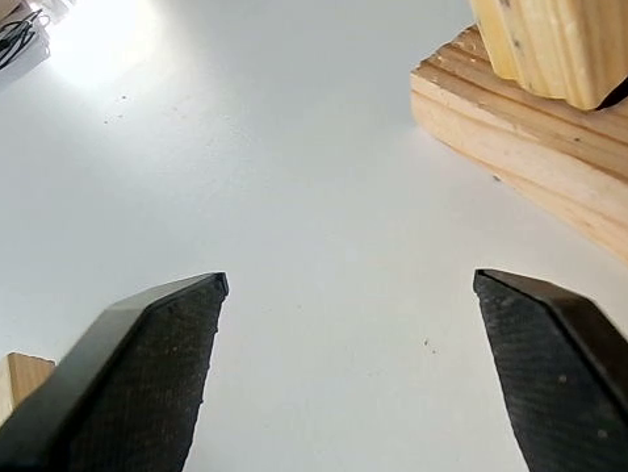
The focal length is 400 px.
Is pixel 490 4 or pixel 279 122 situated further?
pixel 279 122

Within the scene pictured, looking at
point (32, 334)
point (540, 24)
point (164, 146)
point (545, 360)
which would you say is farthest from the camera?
point (164, 146)

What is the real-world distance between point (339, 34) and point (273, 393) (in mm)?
205

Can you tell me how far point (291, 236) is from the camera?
16.0 centimetres

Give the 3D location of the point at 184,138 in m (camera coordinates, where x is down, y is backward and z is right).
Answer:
(-0.056, -0.238, -0.074)

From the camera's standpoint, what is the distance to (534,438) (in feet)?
0.226

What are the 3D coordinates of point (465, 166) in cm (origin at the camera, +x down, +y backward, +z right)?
(-2.6, -14.6, 5.6)

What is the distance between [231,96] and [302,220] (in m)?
0.121

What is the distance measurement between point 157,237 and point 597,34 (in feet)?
0.589

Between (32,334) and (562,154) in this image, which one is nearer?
(562,154)

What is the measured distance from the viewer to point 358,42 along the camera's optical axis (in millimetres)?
226

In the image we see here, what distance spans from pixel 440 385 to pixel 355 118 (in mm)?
127

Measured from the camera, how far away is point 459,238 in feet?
0.425

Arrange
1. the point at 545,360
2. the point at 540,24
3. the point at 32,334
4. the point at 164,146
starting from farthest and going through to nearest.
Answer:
the point at 164,146
the point at 32,334
the point at 540,24
the point at 545,360

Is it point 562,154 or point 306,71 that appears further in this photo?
point 306,71

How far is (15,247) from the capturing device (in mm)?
238

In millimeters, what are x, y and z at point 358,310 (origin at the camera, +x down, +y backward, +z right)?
(25, -129, 15)

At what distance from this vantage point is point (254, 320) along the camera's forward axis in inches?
5.63

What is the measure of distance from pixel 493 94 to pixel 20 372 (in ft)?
0.611

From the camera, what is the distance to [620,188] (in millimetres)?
94

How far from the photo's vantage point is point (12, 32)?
1.884 ft

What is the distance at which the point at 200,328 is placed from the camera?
0.287ft

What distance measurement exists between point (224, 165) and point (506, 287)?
0.528 ft
